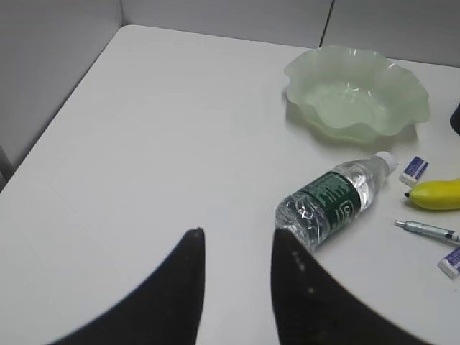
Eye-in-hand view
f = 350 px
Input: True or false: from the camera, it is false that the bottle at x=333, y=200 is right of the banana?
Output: true
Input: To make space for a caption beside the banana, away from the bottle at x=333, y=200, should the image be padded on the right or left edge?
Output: right
